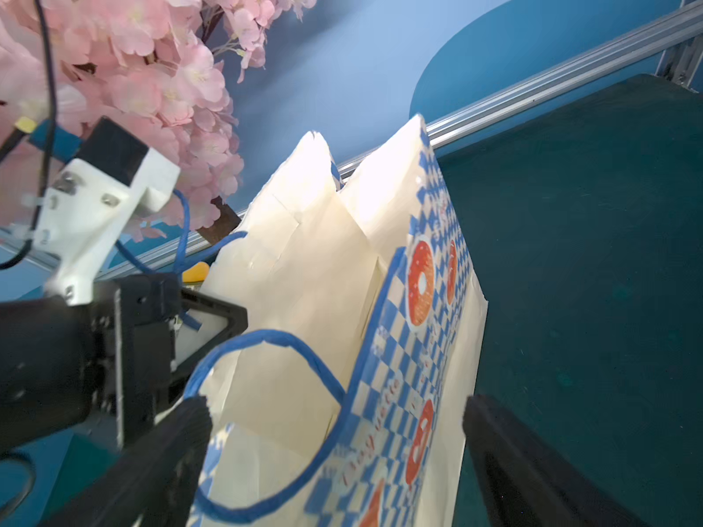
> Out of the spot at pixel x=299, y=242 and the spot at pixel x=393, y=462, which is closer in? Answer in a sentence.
Weighing the spot at pixel x=299, y=242 against the spot at pixel x=393, y=462 for camera distance, the nearer is the spot at pixel x=393, y=462.
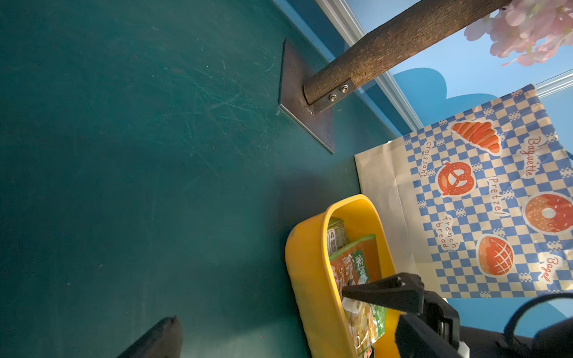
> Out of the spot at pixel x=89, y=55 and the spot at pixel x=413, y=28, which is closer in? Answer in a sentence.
Weighing the spot at pixel x=89, y=55 against the spot at pixel x=413, y=28 for camera distance, the nearer is the spot at pixel x=89, y=55.
